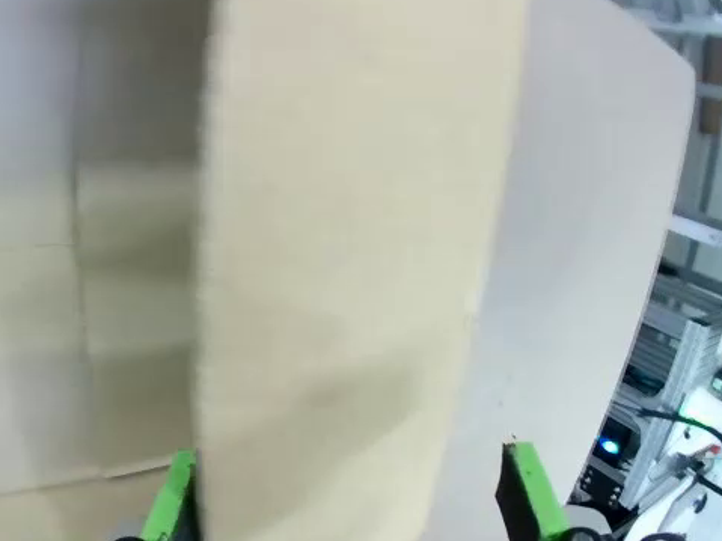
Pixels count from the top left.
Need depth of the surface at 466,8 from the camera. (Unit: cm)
Close to 13.6 centimetres.
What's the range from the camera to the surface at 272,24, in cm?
Close to 9.3 centimetres.
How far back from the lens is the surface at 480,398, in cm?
The camera is 40.1 centimetres from the surface at 480,398.
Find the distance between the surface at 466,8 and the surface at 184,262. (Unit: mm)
Approximately 158 millimetres.
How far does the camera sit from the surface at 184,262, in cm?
Its depth is about 23.0 centimetres.
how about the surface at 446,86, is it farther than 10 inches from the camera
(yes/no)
No
